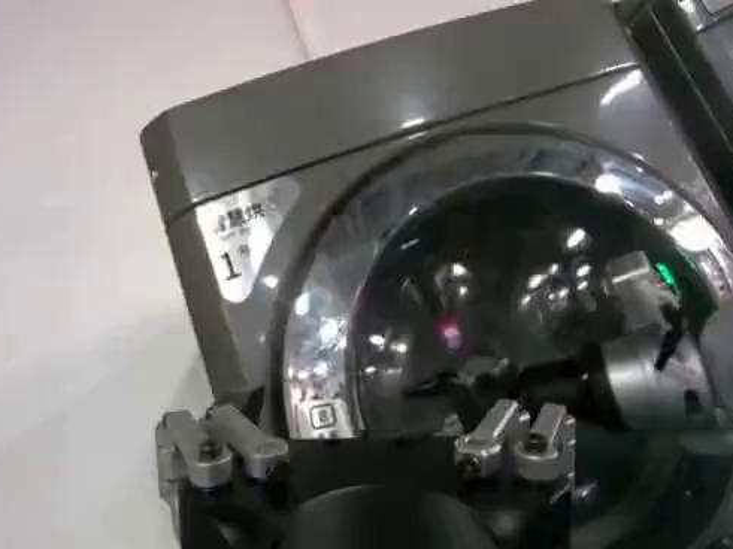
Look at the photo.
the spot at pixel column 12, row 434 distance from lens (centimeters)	114.7
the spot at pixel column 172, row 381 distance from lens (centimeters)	122.7
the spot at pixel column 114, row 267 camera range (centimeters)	127.9
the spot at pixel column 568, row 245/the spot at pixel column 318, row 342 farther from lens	spot at pixel column 568, row 245
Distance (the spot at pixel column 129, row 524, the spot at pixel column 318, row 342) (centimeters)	94.3
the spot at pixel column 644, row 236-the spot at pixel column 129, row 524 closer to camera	spot at pixel column 644, row 236
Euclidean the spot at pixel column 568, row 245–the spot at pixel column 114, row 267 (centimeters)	113.2
